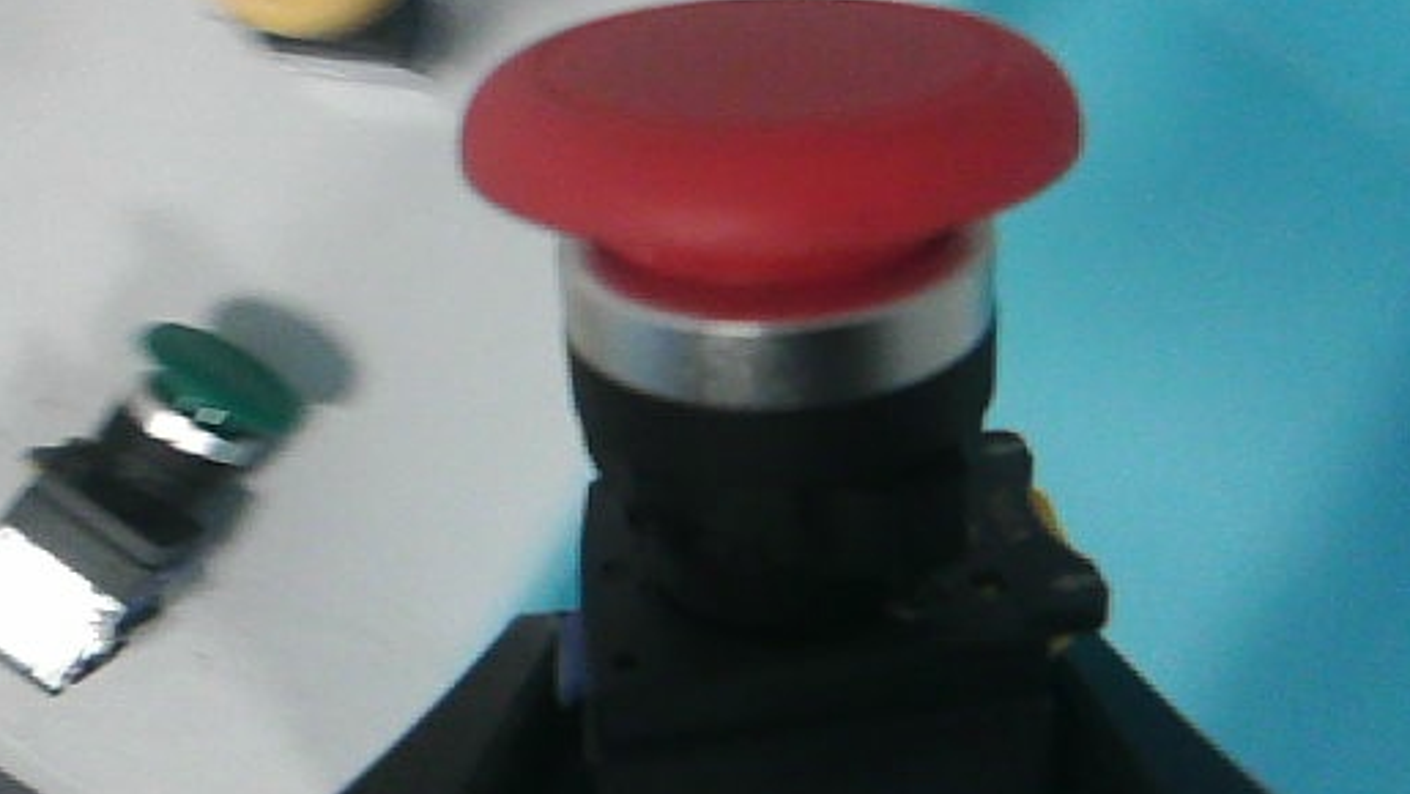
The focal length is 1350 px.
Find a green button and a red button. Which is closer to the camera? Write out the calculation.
Green button: pixel (206, 379), depth ~ 28.4 cm
Red button: pixel (735, 141), depth ~ 7.4 cm
Depths: 7.4 < 28.4
Closer to the camera: red button
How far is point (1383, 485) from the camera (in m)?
0.349
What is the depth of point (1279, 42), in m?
0.335
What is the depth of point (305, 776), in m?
0.321
